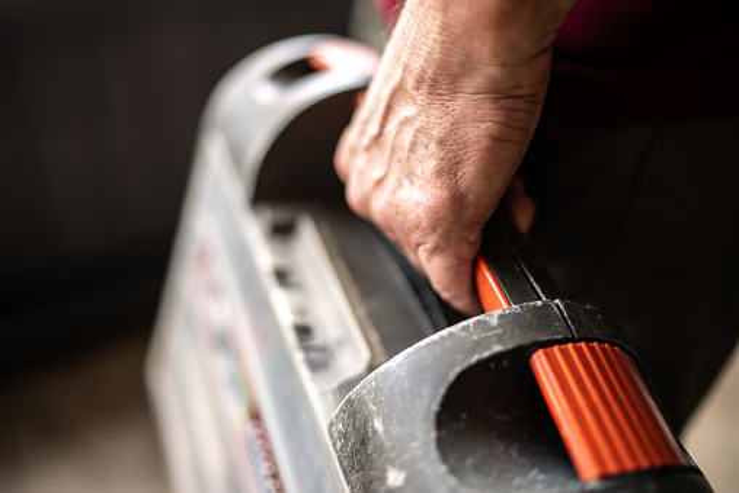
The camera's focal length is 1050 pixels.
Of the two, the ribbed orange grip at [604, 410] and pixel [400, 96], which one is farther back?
pixel [400, 96]
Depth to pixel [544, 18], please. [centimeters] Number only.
34.9
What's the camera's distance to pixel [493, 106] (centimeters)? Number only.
36.6
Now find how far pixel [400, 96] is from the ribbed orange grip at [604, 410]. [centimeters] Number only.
14.1
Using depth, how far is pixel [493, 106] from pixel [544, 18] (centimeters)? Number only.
3.5
